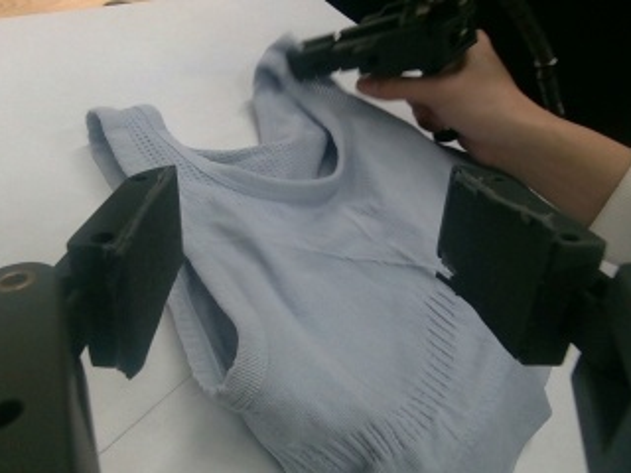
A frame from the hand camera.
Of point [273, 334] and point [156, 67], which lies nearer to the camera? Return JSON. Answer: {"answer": "point [273, 334]"}
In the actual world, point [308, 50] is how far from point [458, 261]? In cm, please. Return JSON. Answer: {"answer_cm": 27.5}
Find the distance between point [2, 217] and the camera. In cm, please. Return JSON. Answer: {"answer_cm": 21.2}
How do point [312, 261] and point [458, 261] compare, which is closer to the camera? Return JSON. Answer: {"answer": "point [458, 261]"}
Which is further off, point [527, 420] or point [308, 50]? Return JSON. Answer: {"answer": "point [308, 50]"}
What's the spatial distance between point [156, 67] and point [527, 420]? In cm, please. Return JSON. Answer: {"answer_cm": 36.1}
